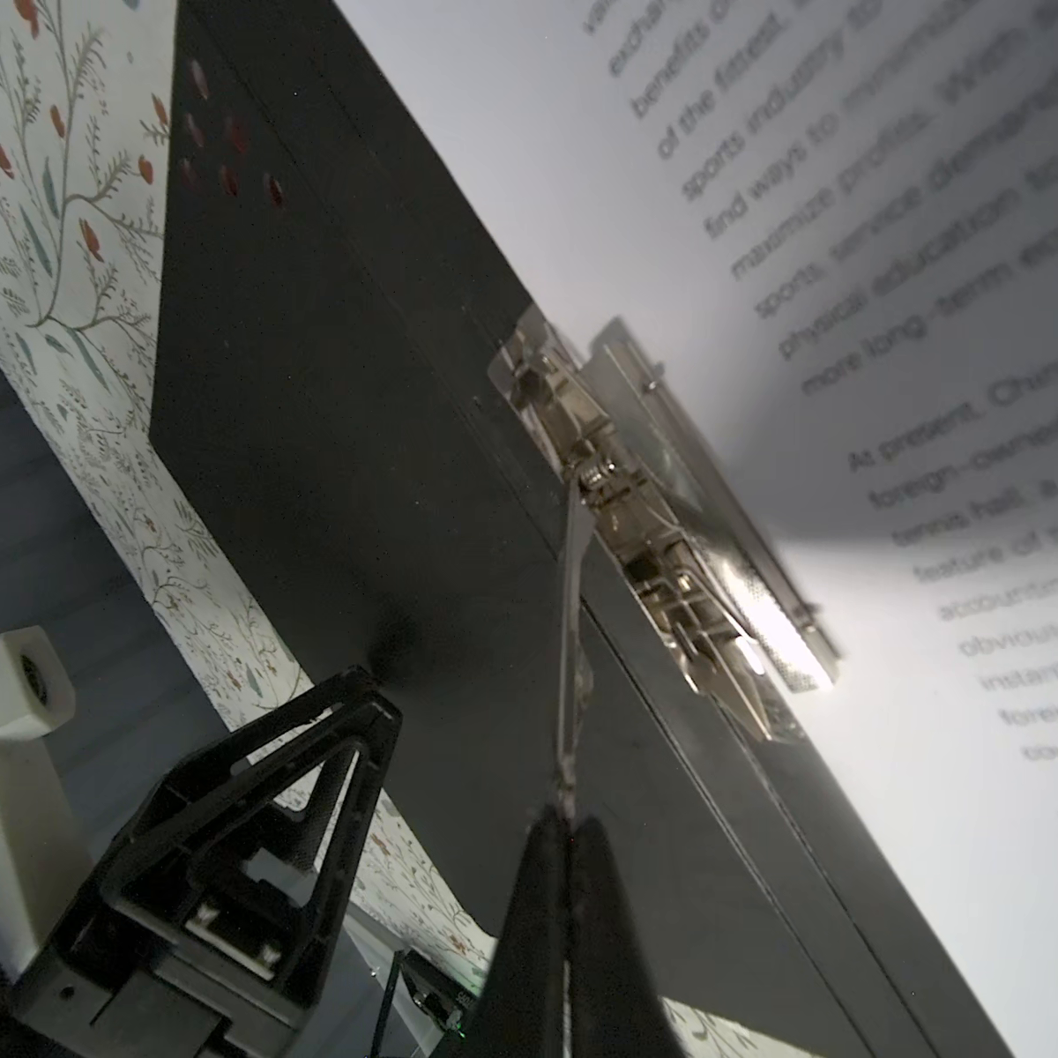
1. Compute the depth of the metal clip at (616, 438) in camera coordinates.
Approx. 4.6 in.
